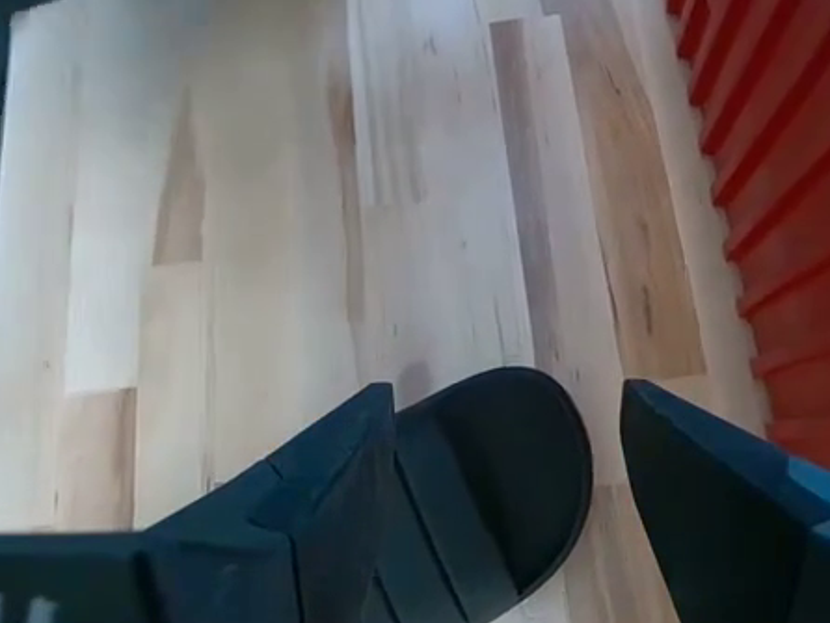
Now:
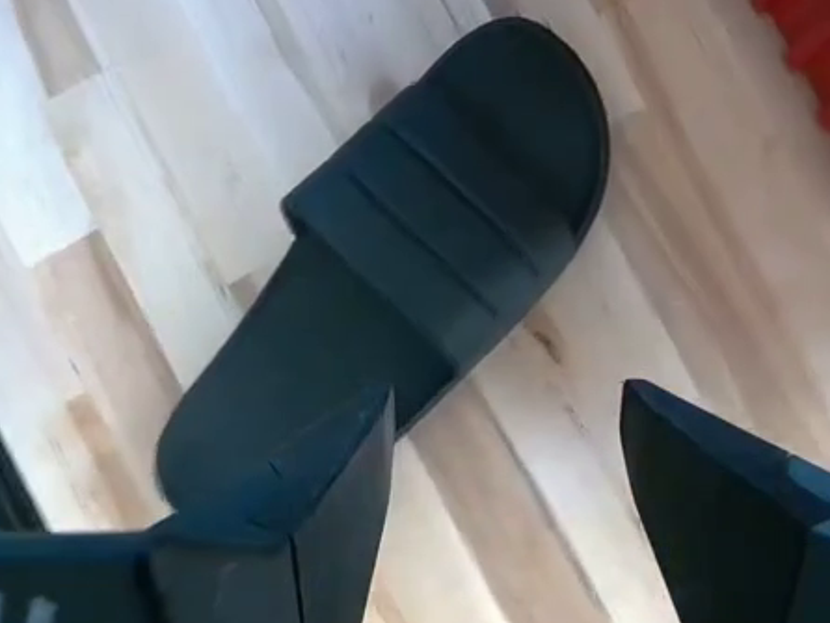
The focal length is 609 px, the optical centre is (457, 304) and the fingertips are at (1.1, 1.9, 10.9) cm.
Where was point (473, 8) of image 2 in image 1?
[521, 340]
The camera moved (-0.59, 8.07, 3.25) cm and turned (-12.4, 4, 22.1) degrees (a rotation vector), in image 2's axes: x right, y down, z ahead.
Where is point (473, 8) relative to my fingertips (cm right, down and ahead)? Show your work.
Same point in image 1: (521, 340)
Lens distortion: small
Without the rotation = (521, 340) rotated by (12.4, -4, -22.1) degrees = (463, 192)
Shift in y = 192 - 8 = 184 px
Pixels from centre = 192 - 304 = -112 px
Depth = (focal length · move down - pixels from centre · move ahead) / shift = (609 · 8.07 - (-112) · 3.25) / 184 = (4914.63 - (-364)) / 184 = 5278.63 / 184 = 28.7 cm
Right of the camera = (x - centre x) · depth / focal length = (473 - 457) · 28.7 / 609 = 0.8 cm
Down from the camera = (y - centre y) · depth / focal length = (8 - 304) · 28.7 / 609 = -13.9 cm
Offset = (right, down, depth) - fingertips = (0.8, -13.9, 28.7) - (1.1, 1.9, 10.9) = (-0.3, -15.8, 17.8) cm
Between the fingers? no
